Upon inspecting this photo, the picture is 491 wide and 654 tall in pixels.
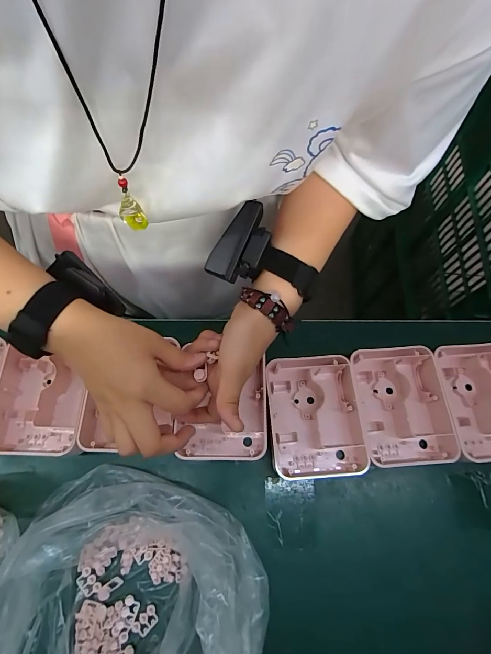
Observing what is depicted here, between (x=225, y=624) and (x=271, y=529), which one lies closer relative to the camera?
(x=225, y=624)

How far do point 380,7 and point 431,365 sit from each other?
13.42 inches

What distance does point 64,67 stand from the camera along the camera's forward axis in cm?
15.0

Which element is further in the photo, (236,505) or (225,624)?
(236,505)

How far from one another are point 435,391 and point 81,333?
1.205ft

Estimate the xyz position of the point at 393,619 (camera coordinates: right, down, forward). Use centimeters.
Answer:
(15.4, 30.3, 34.4)

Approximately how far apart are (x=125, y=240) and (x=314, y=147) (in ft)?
0.65

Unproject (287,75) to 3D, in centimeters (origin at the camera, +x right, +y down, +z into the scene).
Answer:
(2.0, -11.9, 15.6)

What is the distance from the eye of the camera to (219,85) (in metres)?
0.17

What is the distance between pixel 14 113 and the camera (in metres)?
0.17

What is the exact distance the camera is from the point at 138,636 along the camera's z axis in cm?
31.5

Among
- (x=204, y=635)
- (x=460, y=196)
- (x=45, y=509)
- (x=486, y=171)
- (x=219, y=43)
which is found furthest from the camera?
(x=460, y=196)

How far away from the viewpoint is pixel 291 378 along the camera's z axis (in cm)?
40.2

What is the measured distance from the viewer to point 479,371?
1.298 feet

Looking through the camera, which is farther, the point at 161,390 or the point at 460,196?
the point at 460,196

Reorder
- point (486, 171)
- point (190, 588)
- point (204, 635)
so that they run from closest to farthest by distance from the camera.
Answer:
point (204, 635) → point (190, 588) → point (486, 171)

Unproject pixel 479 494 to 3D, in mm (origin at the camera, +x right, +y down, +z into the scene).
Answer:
(260, 186, 369)

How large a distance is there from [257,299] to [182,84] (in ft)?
0.50

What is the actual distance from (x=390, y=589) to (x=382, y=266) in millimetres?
811

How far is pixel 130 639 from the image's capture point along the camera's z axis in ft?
1.02

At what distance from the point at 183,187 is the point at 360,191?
0.15 meters

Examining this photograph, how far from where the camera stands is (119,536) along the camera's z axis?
34.0cm

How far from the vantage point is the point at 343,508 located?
36.5 cm
